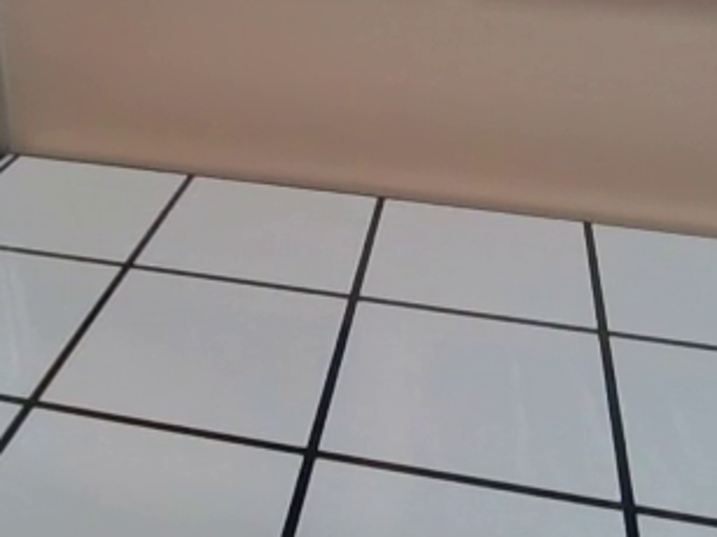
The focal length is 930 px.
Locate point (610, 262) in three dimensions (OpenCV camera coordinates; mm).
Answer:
(112, -2, 433)

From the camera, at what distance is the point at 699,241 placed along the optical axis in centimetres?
45.7

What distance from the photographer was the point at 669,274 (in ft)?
1.398

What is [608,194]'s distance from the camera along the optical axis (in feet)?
1.642

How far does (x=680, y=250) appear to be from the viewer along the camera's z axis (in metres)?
0.447

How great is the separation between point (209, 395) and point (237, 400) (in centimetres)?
1.0

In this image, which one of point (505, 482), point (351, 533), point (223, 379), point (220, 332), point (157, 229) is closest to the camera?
point (351, 533)

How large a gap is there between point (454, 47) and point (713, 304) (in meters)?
0.175

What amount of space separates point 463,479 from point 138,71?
1.017 feet

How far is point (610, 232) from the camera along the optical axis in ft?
1.508

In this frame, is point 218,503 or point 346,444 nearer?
point 218,503

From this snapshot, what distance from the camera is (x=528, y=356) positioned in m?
0.362

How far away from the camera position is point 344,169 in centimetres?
51.3

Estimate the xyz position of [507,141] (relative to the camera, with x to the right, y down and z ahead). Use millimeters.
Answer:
(76, -65, 495)

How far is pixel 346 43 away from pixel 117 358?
22.3cm

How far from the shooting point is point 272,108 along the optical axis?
50.3 cm

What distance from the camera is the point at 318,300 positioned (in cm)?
38.6

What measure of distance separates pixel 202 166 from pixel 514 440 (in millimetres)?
273

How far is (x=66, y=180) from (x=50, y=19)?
0.313 ft

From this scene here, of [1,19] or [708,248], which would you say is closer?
[708,248]

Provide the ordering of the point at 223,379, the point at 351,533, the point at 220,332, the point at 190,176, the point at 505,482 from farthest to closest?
the point at 190,176 > the point at 220,332 > the point at 223,379 > the point at 505,482 > the point at 351,533

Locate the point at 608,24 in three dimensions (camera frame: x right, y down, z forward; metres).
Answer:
(0.117, -0.116, 0.462)

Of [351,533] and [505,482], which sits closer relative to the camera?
[351,533]
